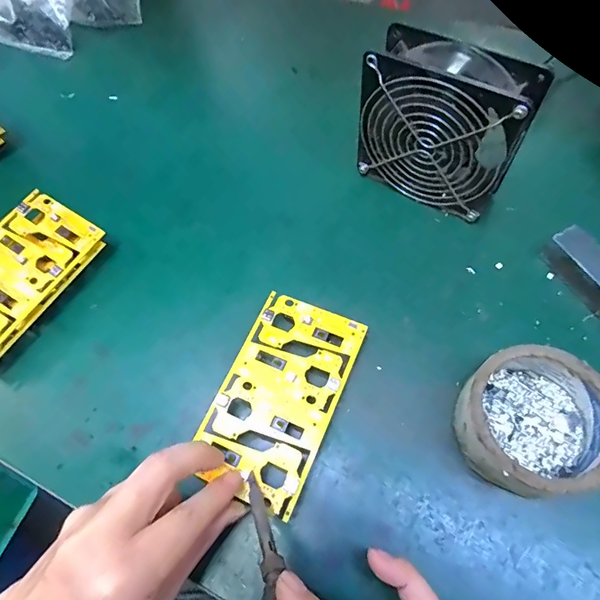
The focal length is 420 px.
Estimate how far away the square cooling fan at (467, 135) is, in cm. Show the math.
Endpoints: (362, 62), (528, 130)
True size ≈ 14.1 cm
Size in pixels = √((528 − 362)² + (130 − 62)²) = 179 px
Distance = focal length × true size / size in pixels = 420 × 14.1 / 179 = 33.1 cm
